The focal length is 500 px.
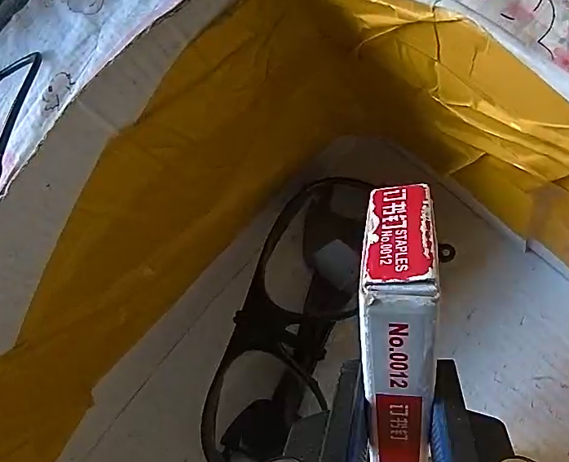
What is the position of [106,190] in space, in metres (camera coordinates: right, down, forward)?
(-0.058, -0.013, 0.155)

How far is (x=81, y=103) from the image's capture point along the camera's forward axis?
131mm

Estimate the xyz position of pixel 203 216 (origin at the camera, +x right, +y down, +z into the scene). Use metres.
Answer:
(-0.032, -0.006, 0.193)

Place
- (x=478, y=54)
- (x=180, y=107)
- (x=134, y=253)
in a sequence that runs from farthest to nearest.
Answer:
(x=134, y=253) > (x=180, y=107) > (x=478, y=54)

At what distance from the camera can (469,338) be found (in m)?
0.18

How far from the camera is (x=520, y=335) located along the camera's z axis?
0.17 meters

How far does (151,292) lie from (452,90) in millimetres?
139

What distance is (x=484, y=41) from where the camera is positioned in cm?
9.1

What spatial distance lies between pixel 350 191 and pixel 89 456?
19.1 centimetres

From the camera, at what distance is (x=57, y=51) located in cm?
35.2

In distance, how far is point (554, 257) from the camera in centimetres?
16.8

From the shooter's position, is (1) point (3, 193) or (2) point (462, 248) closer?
(1) point (3, 193)

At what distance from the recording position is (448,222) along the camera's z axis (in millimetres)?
195

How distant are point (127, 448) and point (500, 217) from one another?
202 mm

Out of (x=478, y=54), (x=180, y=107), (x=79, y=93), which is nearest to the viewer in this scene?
(x=478, y=54)

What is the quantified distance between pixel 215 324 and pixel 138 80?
0.12 meters

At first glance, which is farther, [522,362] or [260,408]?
[260,408]

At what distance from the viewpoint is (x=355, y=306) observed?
7.55 inches

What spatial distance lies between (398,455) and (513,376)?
8.7cm

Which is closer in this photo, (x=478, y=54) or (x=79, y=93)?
(x=478, y=54)

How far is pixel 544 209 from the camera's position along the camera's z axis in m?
0.13

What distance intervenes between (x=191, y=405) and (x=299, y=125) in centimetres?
13.1

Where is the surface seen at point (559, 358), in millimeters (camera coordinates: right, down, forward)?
(102, 49, 164)
